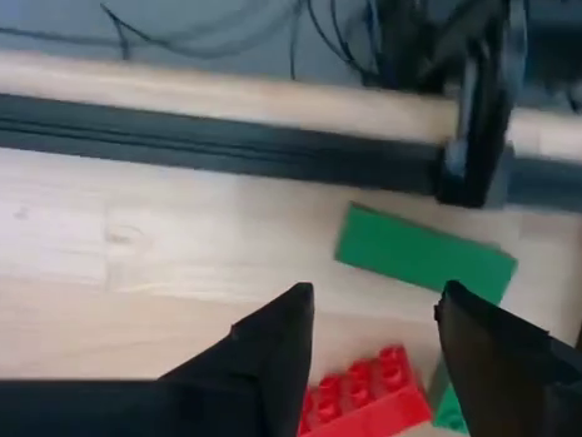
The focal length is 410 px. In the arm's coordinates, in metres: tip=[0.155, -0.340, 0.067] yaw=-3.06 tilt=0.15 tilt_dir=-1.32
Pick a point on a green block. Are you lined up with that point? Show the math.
Green block: pixel (408, 252)
Spot straight below the gripper: (371, 243)
Offset right in the image: about 0.015 m
Offset up in the image: about -0.003 m
Image right, in the arm's axes = (cos(yaw), sin(yaw)) = (cos(-3.06), sin(-3.06)) = (-0.997, -0.082)
Image up, in the arm's axes = (-sin(yaw), cos(yaw)) = (0.082, -0.997)
Move = offset right * image right + offset up * image up = 0.015 * (-0.997, -0.082) + (-0.003) * (0.082, -0.997) = (-0.015, 0.002) m
New position = tip + move = (0.155, -0.340) + (-0.015, 0.002) = (0.140, -0.338) m
Distance to move = sqrt((-0.015)^2 + 0.002^2) = 0.015 m
Lined up (within 0.02 m)? 0.015 < 0.02, so yes
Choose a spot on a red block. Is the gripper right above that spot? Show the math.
Red block: pixel (367, 405)
Spot straight below the gripper: (371, 243)
Offset right in the image: about -0.001 m
Offset up in the image: about -0.064 m
Image right, in the arm's axes = (cos(yaw), sin(yaw)) = (cos(-3.06), sin(-3.06)) = (-0.997, -0.082)
Image up, in the arm's axes = (-sin(yaw), cos(yaw)) = (0.082, -0.997)
Move = offset right * image right + offset up * image up = -0.001 * (-0.997, -0.082) + (-0.064) * (0.082, -0.997) = (-0.004, 0.064) m
New position = tip + move = (0.155, -0.340) + (-0.004, 0.064) = (0.151, -0.276) m
Distance to move = sqrt((-0.004)^2 + 0.064^2) = 0.064 m
Lined up (within 0.02 m)? 0.064 >= 0.02, so no
